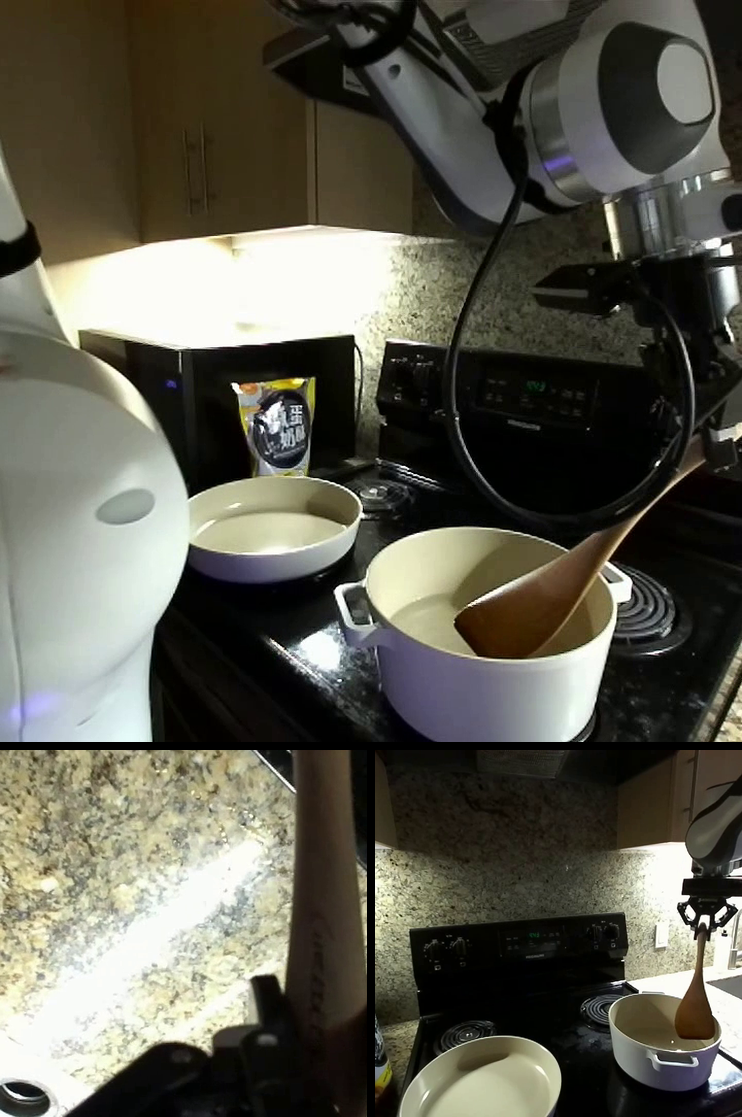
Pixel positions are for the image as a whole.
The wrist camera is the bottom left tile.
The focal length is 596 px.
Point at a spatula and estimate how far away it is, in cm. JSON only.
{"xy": [325, 863], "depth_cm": 15.5}
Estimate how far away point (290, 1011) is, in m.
0.149
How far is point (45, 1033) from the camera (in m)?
0.623
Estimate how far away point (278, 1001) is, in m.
0.152
